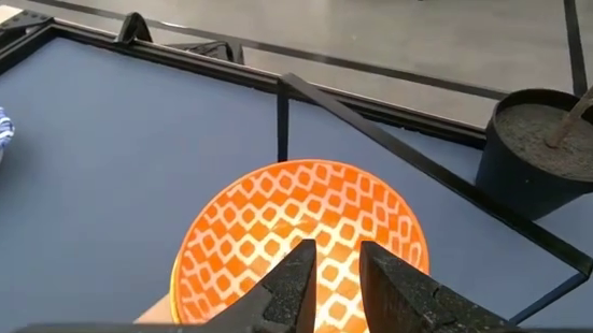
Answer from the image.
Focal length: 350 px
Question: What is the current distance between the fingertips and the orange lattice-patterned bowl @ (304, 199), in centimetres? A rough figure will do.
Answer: approx. 10 centimetres

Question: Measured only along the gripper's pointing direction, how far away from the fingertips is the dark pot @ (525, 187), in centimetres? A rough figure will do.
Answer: approx. 21 centimetres

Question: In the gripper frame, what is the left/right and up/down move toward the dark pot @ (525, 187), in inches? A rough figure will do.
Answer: 8 inches right; 2 inches down

